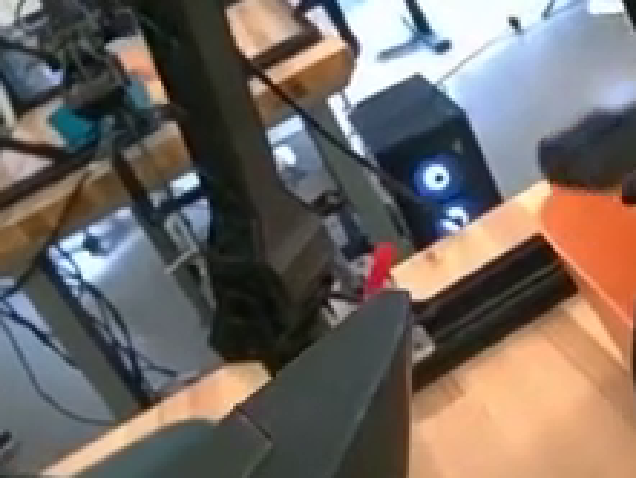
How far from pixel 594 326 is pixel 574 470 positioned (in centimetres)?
12.9

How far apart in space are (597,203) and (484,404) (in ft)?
0.51

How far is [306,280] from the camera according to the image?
621 mm

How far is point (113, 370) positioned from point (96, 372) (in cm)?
3.2

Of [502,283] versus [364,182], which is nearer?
[502,283]

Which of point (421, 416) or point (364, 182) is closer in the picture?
point (421, 416)

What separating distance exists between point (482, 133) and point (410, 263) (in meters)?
2.44

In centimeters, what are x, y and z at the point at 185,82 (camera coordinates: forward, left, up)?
(55.0, 7.4, 9.1)

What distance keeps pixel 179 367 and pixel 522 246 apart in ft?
5.25

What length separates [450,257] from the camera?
2.665 ft

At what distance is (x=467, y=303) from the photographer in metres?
0.71

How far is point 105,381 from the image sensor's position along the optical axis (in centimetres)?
181.1

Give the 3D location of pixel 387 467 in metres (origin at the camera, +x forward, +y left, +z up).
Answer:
(0.085, -0.006, -0.020)

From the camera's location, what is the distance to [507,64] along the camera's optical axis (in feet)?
12.02

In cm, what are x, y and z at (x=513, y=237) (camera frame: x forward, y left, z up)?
(78.6, -16.8, 0.1)

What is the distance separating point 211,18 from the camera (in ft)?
1.77

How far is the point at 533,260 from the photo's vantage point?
0.71 metres

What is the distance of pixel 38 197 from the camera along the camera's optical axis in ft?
5.60

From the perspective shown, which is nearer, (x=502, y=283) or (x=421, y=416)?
(x=421, y=416)

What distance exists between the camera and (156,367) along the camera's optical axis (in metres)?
1.97

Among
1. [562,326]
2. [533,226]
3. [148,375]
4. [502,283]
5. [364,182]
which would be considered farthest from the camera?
[148,375]

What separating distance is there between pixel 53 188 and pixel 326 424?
66.78 inches

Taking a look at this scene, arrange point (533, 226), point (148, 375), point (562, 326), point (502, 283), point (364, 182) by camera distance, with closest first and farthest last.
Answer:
point (562, 326) → point (502, 283) → point (533, 226) → point (364, 182) → point (148, 375)
